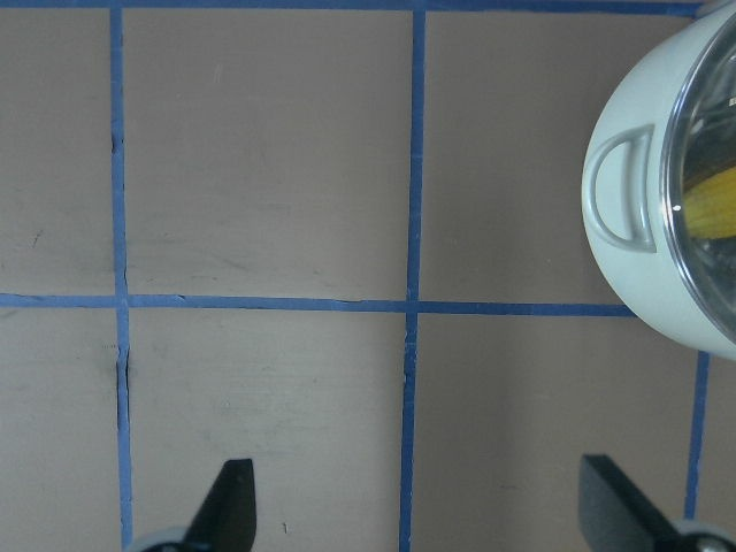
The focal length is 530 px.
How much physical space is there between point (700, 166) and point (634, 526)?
290 mm

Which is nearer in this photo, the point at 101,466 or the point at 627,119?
the point at 627,119

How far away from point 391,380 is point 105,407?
241 millimetres

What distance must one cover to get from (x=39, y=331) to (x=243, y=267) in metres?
0.18

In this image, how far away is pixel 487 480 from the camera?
1.457 feet

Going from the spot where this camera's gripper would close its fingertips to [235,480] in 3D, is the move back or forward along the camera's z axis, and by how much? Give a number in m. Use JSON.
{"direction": "back", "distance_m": 0.029}

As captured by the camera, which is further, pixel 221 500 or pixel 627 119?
pixel 627 119

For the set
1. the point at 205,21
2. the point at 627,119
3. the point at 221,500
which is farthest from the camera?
the point at 205,21

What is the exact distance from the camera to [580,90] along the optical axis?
1.360 feet

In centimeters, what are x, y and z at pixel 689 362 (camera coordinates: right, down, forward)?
(25.8, 7.2, 43.2)

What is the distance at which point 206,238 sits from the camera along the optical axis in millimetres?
430

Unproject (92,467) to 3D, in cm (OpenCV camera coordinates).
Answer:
(-23.8, 16.3, 45.0)

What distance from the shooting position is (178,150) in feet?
1.39

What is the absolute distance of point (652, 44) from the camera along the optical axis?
0.41 metres

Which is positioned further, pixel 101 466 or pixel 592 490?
pixel 101 466

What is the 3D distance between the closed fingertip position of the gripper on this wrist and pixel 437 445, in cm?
29.7

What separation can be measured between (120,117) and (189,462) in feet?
0.95

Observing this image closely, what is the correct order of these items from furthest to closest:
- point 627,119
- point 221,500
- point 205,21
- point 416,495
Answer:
point 416,495, point 205,21, point 627,119, point 221,500

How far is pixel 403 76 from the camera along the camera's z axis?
16.38 inches

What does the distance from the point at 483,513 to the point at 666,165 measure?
1.022 ft

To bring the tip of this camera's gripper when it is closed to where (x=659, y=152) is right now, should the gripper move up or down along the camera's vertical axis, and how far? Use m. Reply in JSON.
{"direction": "up", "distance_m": 0.126}

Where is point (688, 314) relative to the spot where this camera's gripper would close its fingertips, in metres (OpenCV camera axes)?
(0.174, -0.035, 0.153)

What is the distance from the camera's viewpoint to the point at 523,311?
1.413 ft

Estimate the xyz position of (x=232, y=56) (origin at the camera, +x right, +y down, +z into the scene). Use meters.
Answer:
(-0.110, -0.171, 0.417)

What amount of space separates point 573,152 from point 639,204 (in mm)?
122

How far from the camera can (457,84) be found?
0.42 meters

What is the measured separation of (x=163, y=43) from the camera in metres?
0.42
